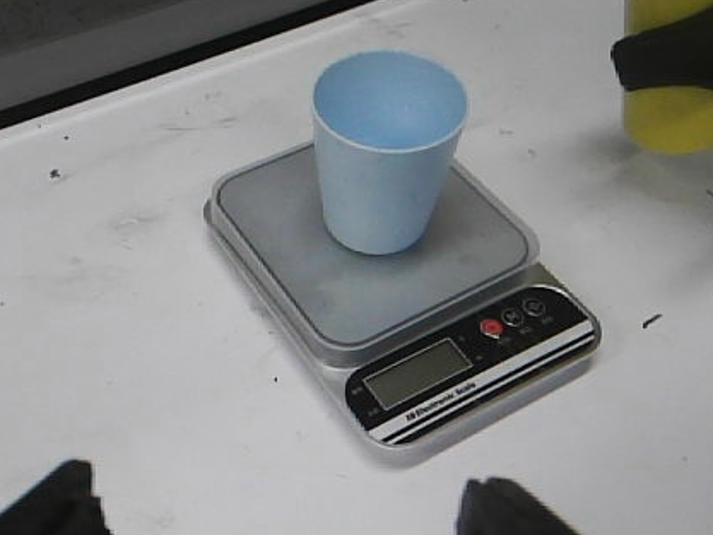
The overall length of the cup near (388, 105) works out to 0.101 m.
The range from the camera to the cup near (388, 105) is 0.437 m.
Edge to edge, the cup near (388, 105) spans 0.066 m.
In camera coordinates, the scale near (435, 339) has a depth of 0.436 m.
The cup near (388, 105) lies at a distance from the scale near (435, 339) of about 0.124 m.
